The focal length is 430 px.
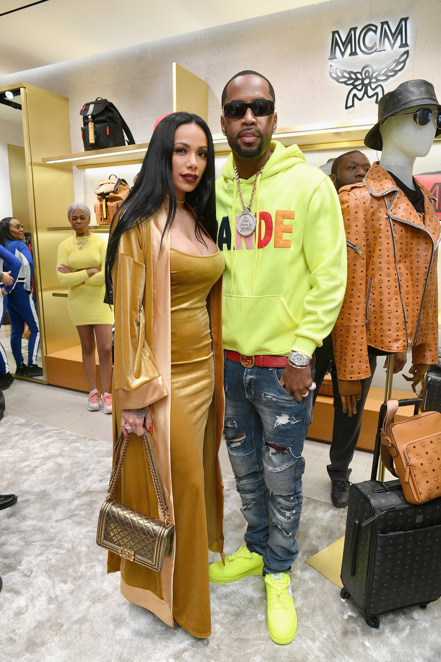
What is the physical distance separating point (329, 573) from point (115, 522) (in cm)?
105

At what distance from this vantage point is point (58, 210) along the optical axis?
454 cm

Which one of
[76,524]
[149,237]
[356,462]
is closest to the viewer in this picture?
[149,237]

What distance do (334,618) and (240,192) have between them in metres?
1.69

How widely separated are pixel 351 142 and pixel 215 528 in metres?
2.83

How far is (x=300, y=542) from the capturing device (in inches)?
83.8

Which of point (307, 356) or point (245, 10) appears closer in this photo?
point (307, 356)

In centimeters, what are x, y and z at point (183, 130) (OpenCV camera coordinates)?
(-12, -63, 134)

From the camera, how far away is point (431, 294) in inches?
70.5

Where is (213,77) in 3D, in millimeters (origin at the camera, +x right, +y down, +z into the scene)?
(-64, -2165, 3641)

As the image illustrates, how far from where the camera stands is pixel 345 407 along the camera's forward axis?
6.00ft

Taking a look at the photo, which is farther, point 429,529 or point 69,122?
point 69,122

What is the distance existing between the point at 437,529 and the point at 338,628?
1.80 ft

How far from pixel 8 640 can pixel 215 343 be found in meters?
1.36

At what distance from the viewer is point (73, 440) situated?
326 centimetres

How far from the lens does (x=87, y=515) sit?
7.72 feet

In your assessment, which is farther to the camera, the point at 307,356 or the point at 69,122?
the point at 69,122

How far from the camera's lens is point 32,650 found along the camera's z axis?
1.56 meters

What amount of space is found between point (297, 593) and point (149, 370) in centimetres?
123

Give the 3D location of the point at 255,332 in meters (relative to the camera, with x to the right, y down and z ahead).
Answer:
(0.13, 0.00, 1.54)

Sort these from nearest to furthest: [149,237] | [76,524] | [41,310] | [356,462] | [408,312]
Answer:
[149,237] → [408,312] → [76,524] → [356,462] → [41,310]

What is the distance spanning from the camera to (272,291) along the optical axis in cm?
151

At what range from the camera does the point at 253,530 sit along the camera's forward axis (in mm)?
1912
